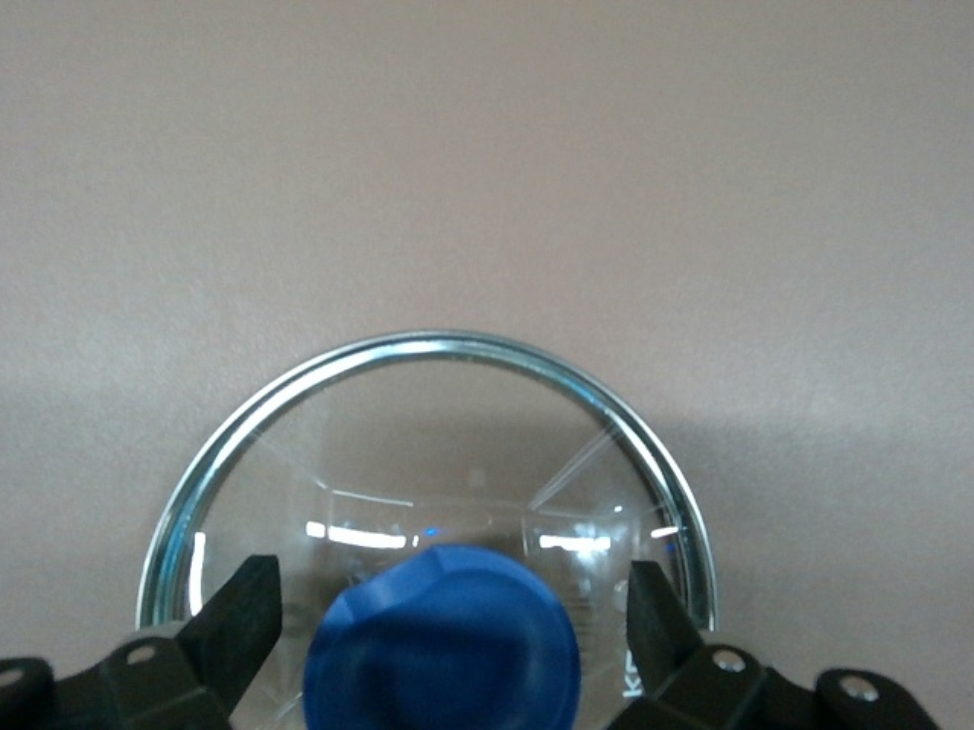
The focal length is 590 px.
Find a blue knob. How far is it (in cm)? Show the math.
Position in the image: (443, 644)
Edge pixels: (315, 637), (576, 637)
Span in pixels = 576 - 315 = 261 px
True span ≈ 6.0 cm
Distance = focal length · true span / span in pixels = 590 · 6.0 / 261 = 13.6 cm
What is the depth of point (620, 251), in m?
0.203
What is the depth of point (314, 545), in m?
0.183
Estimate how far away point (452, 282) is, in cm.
19.6
